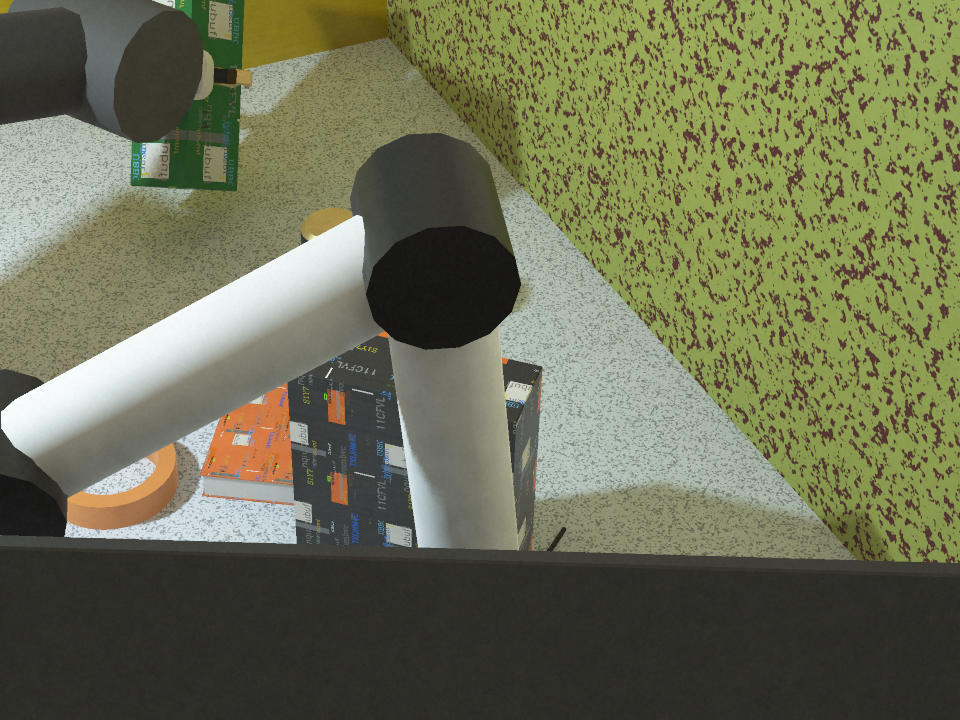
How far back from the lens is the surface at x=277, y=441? The camera is separated from the surface at x=277, y=441 by 145cm.
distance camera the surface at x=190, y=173 The depth of the surface at x=190, y=173 is 164cm.
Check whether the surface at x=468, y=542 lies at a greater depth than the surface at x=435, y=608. Yes.
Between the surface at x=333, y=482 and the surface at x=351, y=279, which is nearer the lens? Of the surface at x=351, y=279 and the surface at x=333, y=482, the camera is closer to the surface at x=351, y=279.
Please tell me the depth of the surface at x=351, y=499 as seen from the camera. From where the picture was taken, the surface at x=351, y=499 is about 129cm away.
